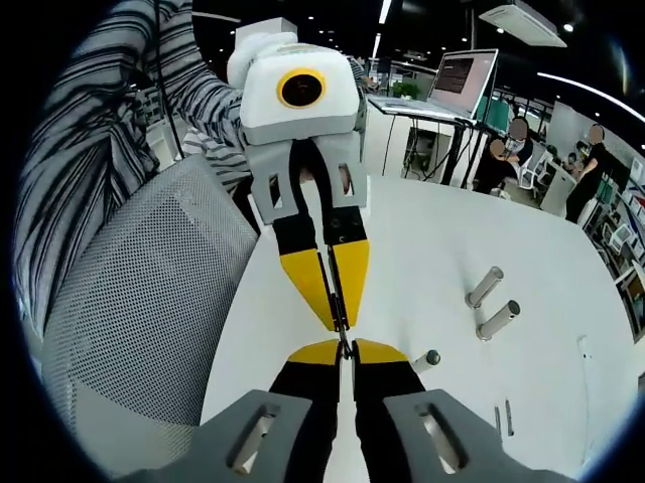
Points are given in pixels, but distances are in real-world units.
Operator: Measure point (464,156) to point (241,112), straight line. Reply in plain English.
Robot: It comes to 2.124 m.
Operator: what is the distance from camera to point (482,295) minus the distance to point (274,198)
Reply in plain English.
Robot: Roughly 0.089 m.
Operator: Which sits closer to the camera, point (185,203) or point (464,156), in this frame? Reply in plain English.
Robot: Point (185,203) is in front.
Operator: Estimate how far from the lens point (301,209) is. Reply in plain English.
Robot: 0.121 m.
Operator: need distance point (482,295) to point (185,203)
Reply in plain English.
Robot: Approximately 0.380 m.
Operator: How much distance lies between point (274,198) and point (316,138), point to point? Reply in plain English.
Robot: The distance is about 0.053 m.
